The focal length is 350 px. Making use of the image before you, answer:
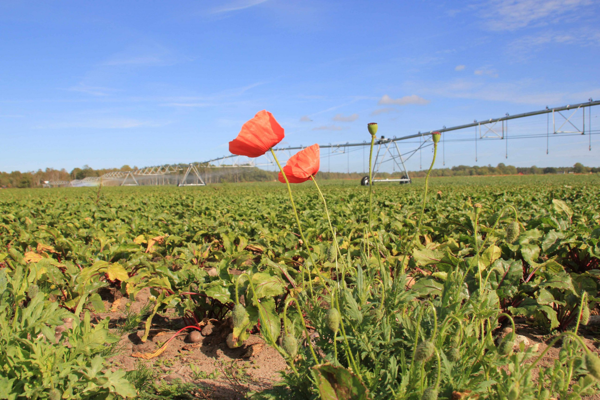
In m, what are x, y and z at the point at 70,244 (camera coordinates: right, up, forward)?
(-2.54, -0.50, 3.85)

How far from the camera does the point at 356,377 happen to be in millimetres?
1075

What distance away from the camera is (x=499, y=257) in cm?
254

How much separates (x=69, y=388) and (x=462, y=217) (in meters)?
4.33

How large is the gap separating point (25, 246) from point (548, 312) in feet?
18.5

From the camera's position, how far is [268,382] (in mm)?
1920

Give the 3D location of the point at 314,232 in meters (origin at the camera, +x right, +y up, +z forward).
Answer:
(0.16, -0.37, 3.92)

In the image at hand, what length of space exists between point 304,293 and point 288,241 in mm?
2275

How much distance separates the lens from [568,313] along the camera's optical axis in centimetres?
251

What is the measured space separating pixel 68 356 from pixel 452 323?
164 centimetres

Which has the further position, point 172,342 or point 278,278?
point 172,342

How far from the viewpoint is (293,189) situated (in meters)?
21.9

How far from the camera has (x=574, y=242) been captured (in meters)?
2.75

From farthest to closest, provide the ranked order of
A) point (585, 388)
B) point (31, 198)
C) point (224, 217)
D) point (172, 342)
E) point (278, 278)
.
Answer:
1. point (31, 198)
2. point (224, 217)
3. point (172, 342)
4. point (278, 278)
5. point (585, 388)

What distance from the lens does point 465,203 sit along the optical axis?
643cm

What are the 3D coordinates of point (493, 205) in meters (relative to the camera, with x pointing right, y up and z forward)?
(3.16, -0.08, 5.66)

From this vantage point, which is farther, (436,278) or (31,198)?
(31,198)

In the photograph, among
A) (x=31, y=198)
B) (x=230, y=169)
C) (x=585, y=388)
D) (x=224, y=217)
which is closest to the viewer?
(x=585, y=388)

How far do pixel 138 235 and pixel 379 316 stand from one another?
466 cm

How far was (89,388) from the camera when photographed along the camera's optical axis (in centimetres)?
134

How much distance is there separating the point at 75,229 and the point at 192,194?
38.5 ft

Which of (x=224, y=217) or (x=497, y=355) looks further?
(x=224, y=217)

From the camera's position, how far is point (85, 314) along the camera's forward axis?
5.19 ft
